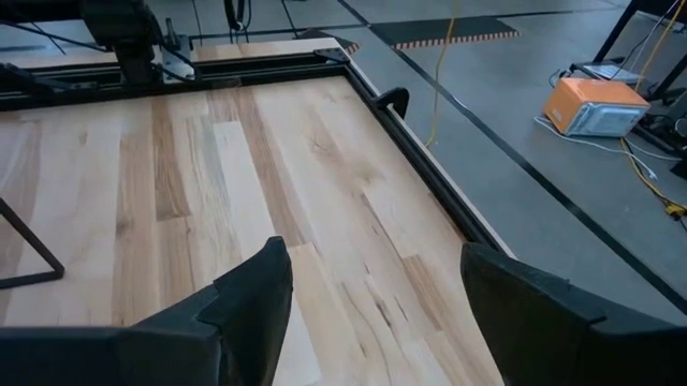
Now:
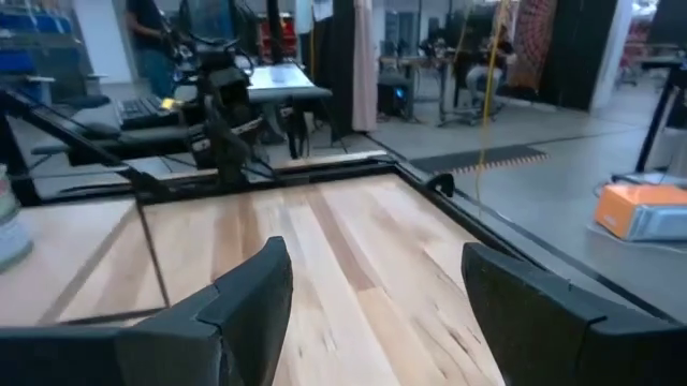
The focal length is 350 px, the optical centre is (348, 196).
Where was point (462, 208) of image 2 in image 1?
[411, 138]
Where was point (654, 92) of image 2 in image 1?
out of view
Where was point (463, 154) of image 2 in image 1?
[430, 23]
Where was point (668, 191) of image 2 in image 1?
[616, 88]
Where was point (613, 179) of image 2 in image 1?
[571, 68]
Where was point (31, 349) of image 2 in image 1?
on the gripper
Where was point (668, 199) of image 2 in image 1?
[613, 98]
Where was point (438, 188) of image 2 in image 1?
[390, 106]
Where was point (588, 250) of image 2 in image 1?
[529, 142]
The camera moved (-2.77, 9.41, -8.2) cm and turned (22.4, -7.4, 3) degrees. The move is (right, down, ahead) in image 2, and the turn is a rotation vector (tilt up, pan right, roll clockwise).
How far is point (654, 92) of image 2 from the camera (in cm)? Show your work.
Match in image 1: out of view, so can't triangulate
Depth ≈ 557.4 cm
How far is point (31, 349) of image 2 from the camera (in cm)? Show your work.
Match in image 1: it moves with the camera, so can't triangulate
Depth ≈ 3.5 cm
